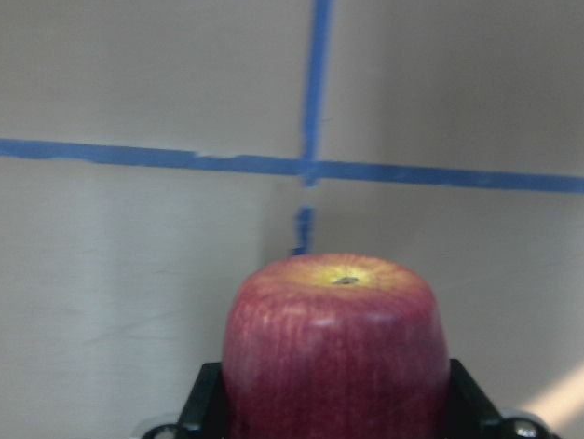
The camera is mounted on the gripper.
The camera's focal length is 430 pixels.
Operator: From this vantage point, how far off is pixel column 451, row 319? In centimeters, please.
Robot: Close to 26.3 cm.
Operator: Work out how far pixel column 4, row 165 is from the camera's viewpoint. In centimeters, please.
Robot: I'd estimate 23.9 cm.
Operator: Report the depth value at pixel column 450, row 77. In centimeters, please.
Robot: 24.5 cm from the camera.
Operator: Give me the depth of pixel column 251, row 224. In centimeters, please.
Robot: Roughly 25.0 cm from the viewpoint.
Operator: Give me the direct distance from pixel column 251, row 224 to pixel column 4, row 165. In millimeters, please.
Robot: ~139 mm
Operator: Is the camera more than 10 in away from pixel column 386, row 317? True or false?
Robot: false
